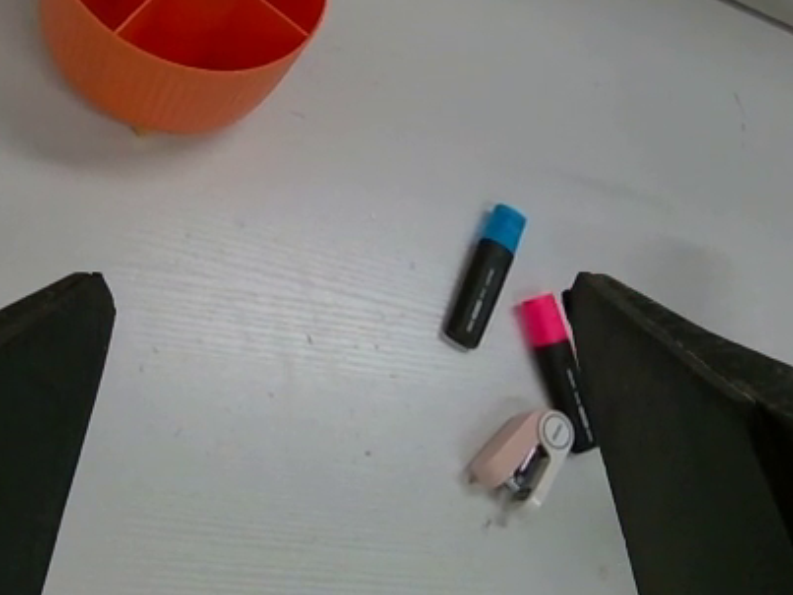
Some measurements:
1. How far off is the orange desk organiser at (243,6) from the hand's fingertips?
~29.9cm
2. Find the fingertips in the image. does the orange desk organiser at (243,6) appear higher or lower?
higher
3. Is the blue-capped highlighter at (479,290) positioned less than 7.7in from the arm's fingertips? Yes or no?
no
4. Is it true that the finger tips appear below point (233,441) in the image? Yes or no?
no
